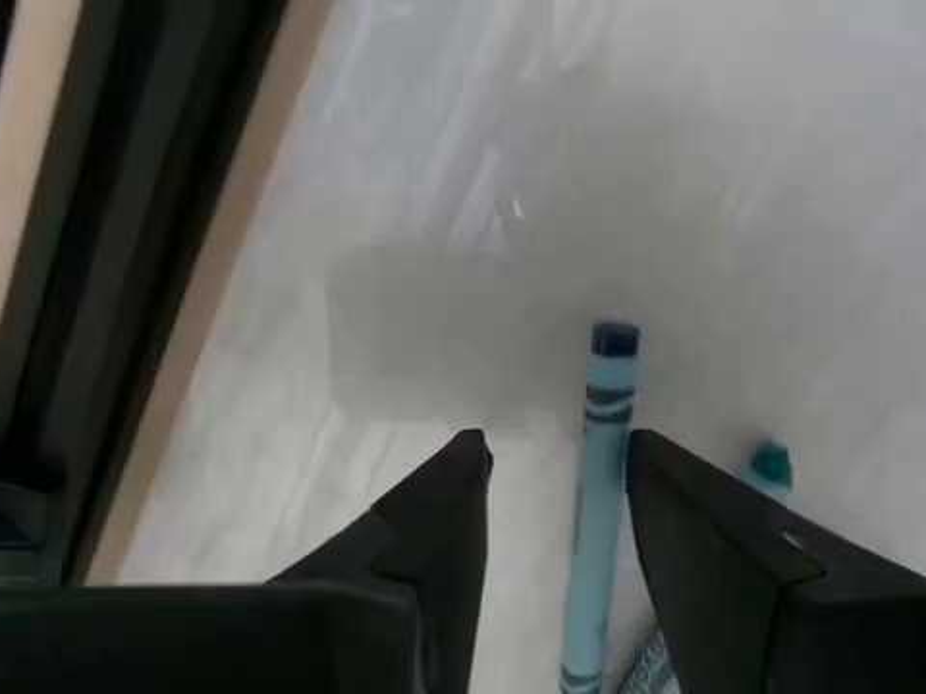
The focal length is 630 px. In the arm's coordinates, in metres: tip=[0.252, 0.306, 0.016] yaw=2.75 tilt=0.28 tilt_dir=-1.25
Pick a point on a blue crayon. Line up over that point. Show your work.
Blue crayon: at (600, 506)
Where the gripper would land: (563, 441)
Error right in the picture ≈ 0.008 m
Error up in the picture ≈ -0.011 m
Picture right, in the arm's axes = (cos(yaw), sin(yaw)) = (cos(2.75), sin(2.75)) = (-0.924, 0.382)
Picture up, in the arm's axes = (-sin(yaw), cos(yaw)) = (-0.382, -0.924)
Move = error right × picture right + error up × picture up = 0.008 × (-0.924, 0.382) + (-0.011) × (-0.382, -0.924) = (-0.003, 0.013) m
New position = tip + move = (0.252, 0.306) + (-0.003, 0.013) = (0.249, 0.319) m
Distance to move = √((-0.003)² + 0.013²) = 0.013 m
Lined up already (within 0.02 m)? 0.013 < 0.02, so yes
